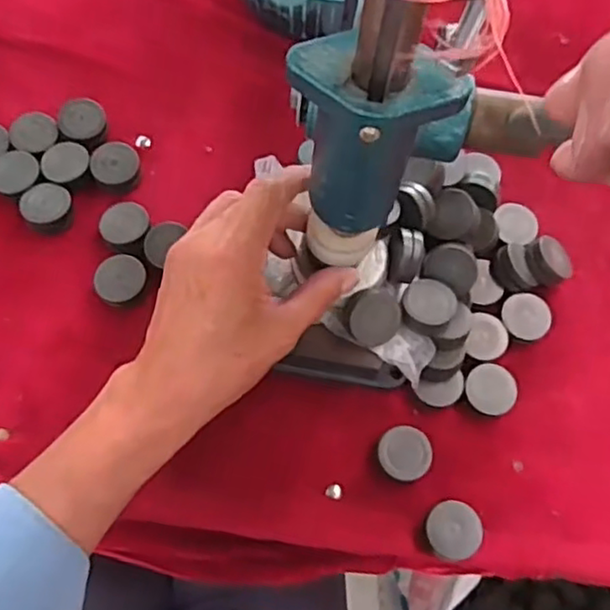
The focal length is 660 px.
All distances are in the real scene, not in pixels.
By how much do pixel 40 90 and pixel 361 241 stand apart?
11.38 inches

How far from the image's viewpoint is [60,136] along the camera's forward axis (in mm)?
463

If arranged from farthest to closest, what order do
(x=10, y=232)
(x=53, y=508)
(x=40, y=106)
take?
(x=40, y=106) > (x=10, y=232) > (x=53, y=508)

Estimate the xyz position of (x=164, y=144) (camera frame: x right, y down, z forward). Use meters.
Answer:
(-0.103, -0.117, 0.482)

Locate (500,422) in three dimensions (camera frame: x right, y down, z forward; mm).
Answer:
(124, 75, 419)

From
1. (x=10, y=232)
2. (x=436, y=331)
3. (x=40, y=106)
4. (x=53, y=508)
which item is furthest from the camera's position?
(x=40, y=106)

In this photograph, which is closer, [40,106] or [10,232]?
[10,232]

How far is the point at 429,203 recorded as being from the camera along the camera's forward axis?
40.9 cm

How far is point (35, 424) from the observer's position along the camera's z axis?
409 mm

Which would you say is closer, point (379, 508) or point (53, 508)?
point (53, 508)

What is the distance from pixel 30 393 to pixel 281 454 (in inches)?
6.42

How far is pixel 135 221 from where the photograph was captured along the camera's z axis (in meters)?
0.443

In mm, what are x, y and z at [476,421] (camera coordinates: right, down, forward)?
(109, 74, 418)

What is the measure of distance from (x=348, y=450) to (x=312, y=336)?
2.98 inches

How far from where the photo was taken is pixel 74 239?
444 millimetres

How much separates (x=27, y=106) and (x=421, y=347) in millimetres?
336

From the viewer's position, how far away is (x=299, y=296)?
14.20 inches

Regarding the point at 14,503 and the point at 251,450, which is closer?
the point at 14,503

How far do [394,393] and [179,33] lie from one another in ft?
1.071

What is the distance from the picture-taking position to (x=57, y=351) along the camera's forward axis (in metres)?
0.420

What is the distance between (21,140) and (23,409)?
0.188 m

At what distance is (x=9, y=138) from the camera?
0.459 m

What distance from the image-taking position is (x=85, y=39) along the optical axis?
1.688ft
